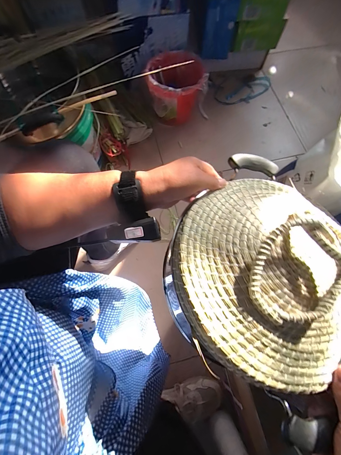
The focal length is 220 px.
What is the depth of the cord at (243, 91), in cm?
103.9
